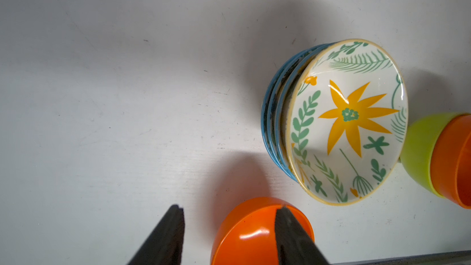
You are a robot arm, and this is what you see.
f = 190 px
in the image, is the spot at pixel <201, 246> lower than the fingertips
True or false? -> True
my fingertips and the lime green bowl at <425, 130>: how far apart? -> About 12.0 inches
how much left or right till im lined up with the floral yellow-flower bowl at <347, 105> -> Right: 4.6 inches
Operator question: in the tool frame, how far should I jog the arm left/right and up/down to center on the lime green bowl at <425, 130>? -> Right: 10.2 inches, down: 2.1 inches
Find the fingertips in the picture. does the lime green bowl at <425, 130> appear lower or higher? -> Higher
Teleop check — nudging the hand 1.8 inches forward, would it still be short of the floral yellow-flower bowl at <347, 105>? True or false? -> True
